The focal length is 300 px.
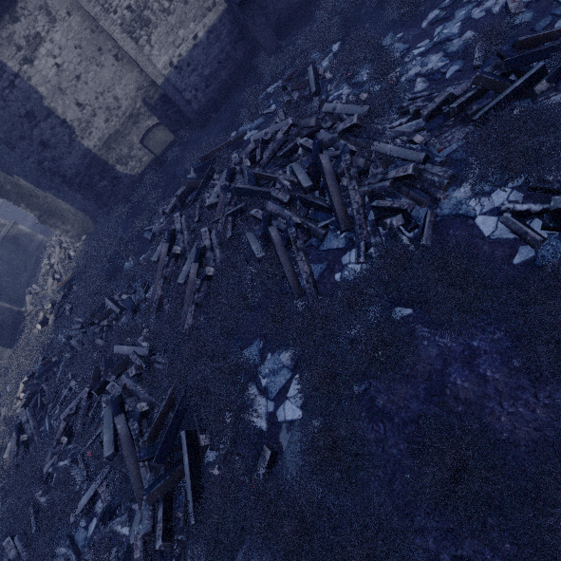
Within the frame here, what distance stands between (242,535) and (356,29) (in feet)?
42.9

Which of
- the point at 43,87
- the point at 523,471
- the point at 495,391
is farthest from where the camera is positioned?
the point at 43,87

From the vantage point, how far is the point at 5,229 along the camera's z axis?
20673 mm

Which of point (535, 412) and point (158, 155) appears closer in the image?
point (535, 412)

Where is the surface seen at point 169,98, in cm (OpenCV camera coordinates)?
(-493, -810, 1380)

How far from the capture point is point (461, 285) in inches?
151

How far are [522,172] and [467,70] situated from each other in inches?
125

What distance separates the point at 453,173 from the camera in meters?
4.97

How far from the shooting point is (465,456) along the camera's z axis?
10.3 ft

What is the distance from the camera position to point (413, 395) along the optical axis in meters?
3.91

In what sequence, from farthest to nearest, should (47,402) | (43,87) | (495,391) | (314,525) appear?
(43,87), (47,402), (314,525), (495,391)

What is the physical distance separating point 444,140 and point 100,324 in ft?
36.5

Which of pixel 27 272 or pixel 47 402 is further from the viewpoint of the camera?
pixel 27 272

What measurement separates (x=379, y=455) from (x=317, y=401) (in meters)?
1.09

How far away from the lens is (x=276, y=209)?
689 cm

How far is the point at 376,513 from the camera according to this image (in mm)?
3392

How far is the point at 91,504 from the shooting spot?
649 cm

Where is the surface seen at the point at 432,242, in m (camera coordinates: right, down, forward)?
(2.40, -0.60, 4.75)

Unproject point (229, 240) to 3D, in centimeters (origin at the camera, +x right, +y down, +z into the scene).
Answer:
(-126, -98, 756)

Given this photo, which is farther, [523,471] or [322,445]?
[322,445]

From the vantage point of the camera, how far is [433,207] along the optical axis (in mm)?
5040

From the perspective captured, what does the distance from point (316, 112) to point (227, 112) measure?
6.33 meters

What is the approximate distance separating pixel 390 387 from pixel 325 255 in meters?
2.89
